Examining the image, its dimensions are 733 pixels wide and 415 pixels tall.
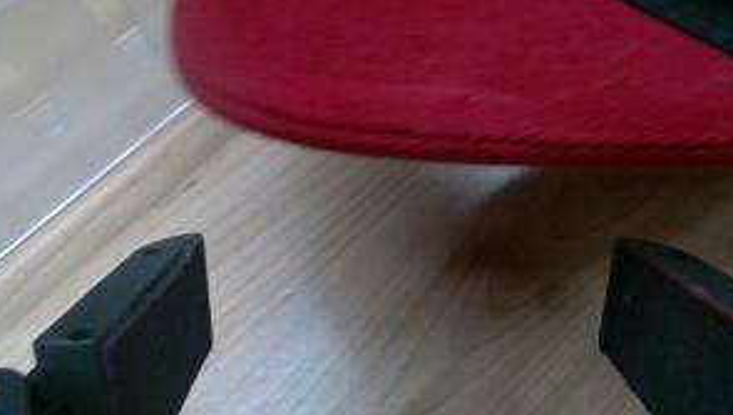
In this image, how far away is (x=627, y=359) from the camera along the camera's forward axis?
92 millimetres

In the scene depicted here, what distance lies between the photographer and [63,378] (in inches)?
2.51

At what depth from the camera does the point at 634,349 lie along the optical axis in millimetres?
90

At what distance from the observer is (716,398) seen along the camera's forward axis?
0.238 feet
